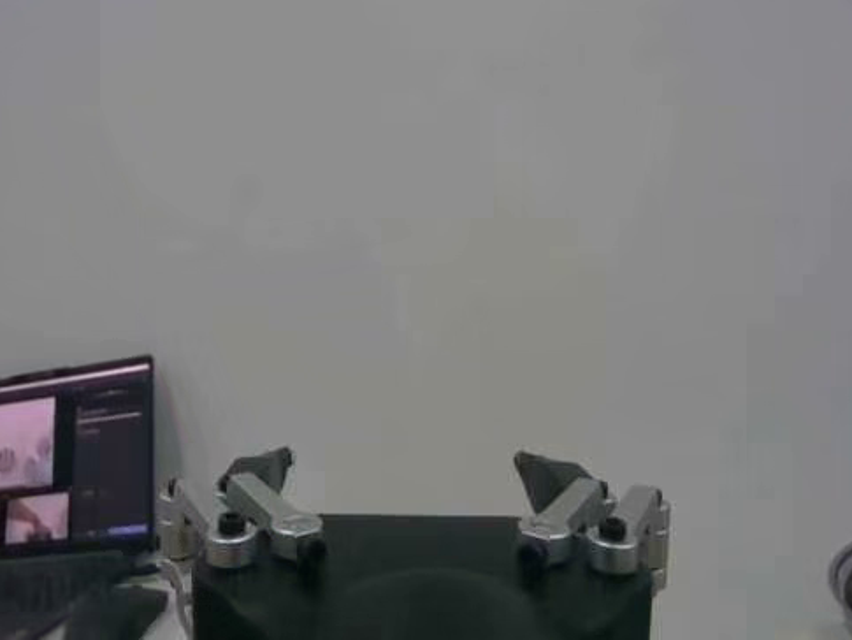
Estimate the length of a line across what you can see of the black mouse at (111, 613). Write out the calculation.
True size ≈ 7.4 cm
Opposite edges: (71, 613), (160, 613)
Size in pixels = 160 - 71 = 89 px
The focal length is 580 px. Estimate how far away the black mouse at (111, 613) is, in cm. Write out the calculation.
Depth = focal length * true size / size in pixels = 580 * 7.4 / 89 = 48.2 cm
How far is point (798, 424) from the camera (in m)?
0.638
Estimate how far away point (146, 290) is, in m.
0.806
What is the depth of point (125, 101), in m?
0.824
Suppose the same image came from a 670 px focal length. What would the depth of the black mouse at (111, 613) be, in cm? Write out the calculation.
Depth = focal length * true size / size in pixels = 670 * 7.4 / 89 = 55.7 cm
